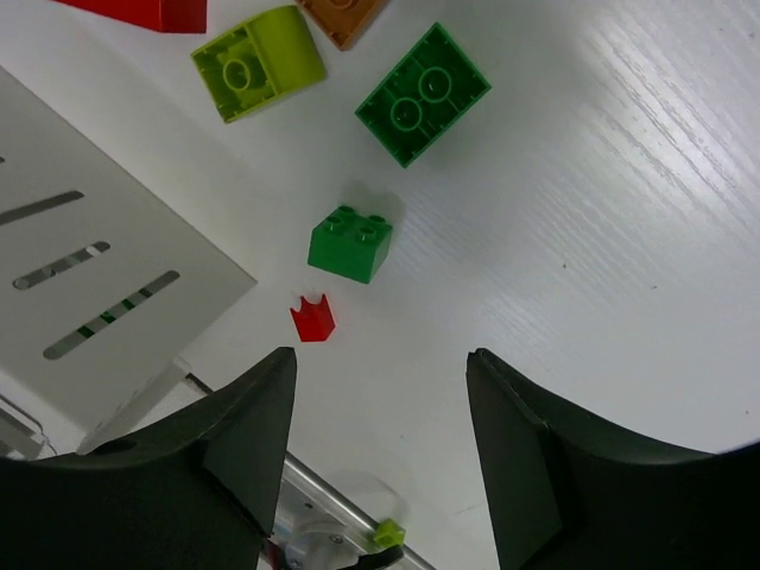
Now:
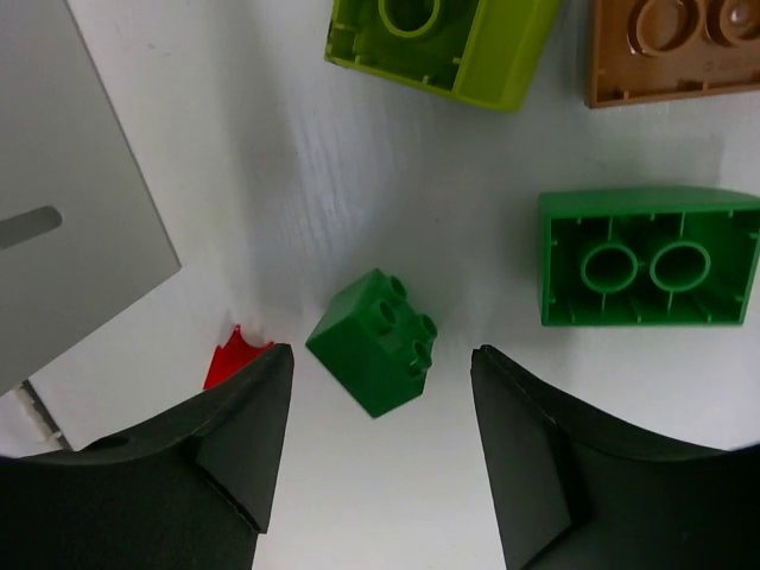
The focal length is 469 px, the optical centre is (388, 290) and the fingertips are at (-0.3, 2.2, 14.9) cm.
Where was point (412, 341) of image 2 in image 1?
[358, 228]
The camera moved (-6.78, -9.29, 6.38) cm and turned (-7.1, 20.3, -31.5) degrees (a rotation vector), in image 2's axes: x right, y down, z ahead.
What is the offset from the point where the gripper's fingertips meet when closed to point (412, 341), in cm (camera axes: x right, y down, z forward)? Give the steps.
Same point in image 1: (358, 228)
Lens distortion: small
With the camera's turn undone = (358, 228) rotated by (7.1, -20.3, 31.5) degrees = (245, 108)
Parallax in y = 108 - 341 = -233 px
Pixels from centre = 108 - 290 = -182 px
Depth = (focal length × move down - pixels from centre × move ahead) / parallax = (469 × (-9.29) - (-182) × 6.38) / (-233) = (-4357.01 - (-1161.16)) / (-233) = -3195.85 / (-233) = 13.7 cm
Right of the camera = (x - centre x) × depth / focal length = (412 - 388) × 13.7 / 469 = 0.7 cm
Down from the camera = (y - centre y) × depth / focal length = (341 - 290) × 13.7 / 469 = 1.5 cm
From the fingertips = (right, down, depth) - fingertips = (0.7, 1.5, 13.7) - (-0.3, 2.2, 14.9) = (1.0, -0.7, -1.2) cm
If I closed now, would that point be between the fingertips? maybe
